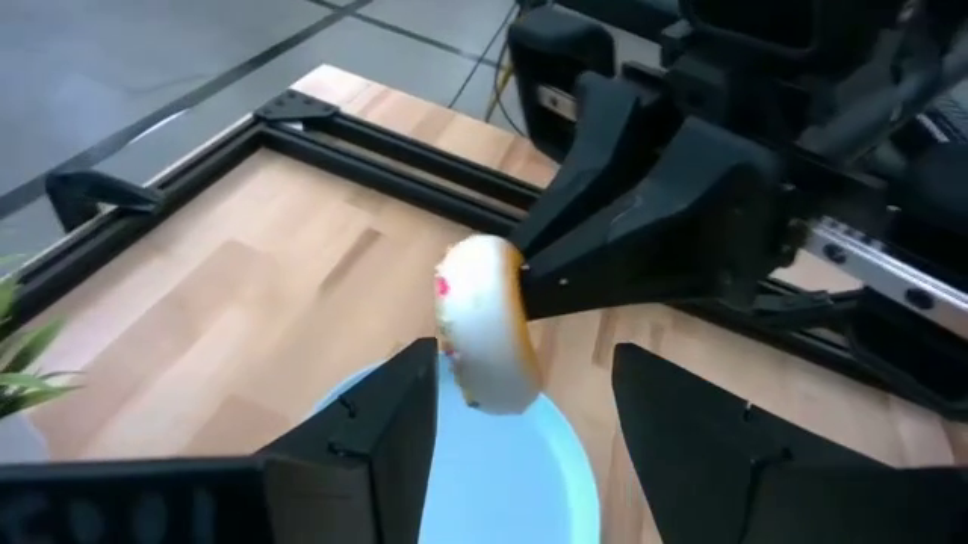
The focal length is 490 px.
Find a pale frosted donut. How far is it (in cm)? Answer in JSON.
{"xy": [481, 322], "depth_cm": 11.3}
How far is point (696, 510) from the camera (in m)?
0.07
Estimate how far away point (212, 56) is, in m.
2.17
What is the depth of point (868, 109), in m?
0.14
